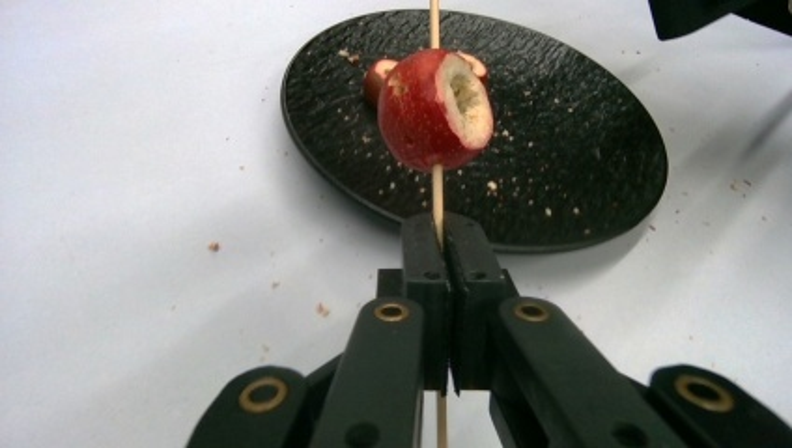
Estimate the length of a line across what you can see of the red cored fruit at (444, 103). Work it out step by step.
Real size ≈ 2.4 cm
Edges: (388, 144), (478, 80)
Apparent size = √((478 - 388)² + (144 - 80)²) = 110 px
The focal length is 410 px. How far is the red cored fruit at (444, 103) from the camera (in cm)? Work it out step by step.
Depth = focal length × real size / apparent size = 410 × 2.4 / 110 = 8.9 cm
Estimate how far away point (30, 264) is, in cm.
15.5
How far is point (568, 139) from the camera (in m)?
0.233
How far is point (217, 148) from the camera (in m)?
0.206
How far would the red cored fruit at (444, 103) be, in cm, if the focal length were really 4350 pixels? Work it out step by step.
Depth = focal length × real size / apparent size = 4350 × 2.4 / 110 = 94.9 cm
